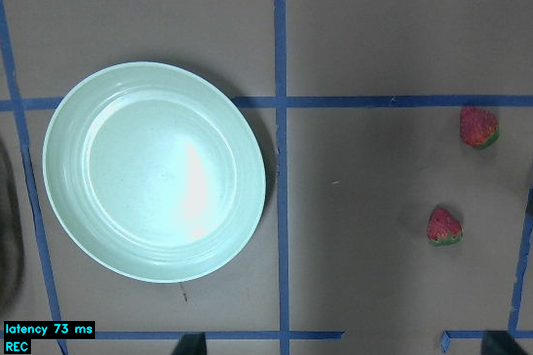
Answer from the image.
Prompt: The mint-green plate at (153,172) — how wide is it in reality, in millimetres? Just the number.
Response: 197

